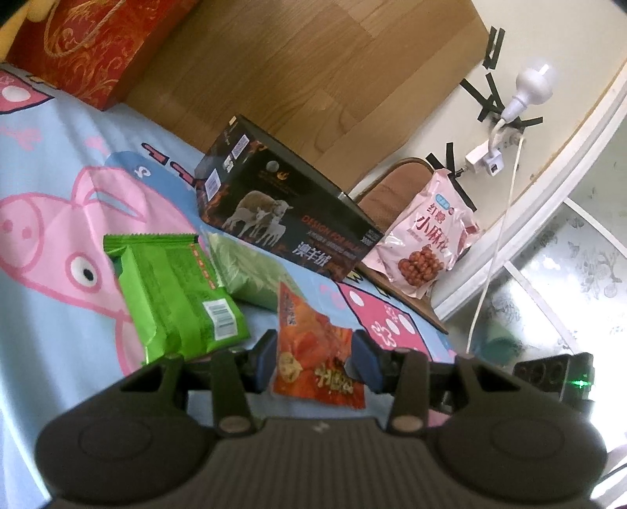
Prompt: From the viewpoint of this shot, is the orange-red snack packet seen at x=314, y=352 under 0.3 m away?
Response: yes

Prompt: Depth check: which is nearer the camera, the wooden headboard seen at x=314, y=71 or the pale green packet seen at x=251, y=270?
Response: The pale green packet is nearer the lens.

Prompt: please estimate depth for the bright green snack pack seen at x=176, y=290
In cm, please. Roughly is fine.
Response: I'd say 13 cm.

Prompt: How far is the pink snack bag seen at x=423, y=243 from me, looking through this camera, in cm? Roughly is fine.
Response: Maybe 50 cm.

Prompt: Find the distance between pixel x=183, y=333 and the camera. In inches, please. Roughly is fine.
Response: 5 in from the camera.

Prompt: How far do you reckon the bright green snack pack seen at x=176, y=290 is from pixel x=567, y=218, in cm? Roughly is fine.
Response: approx 86 cm

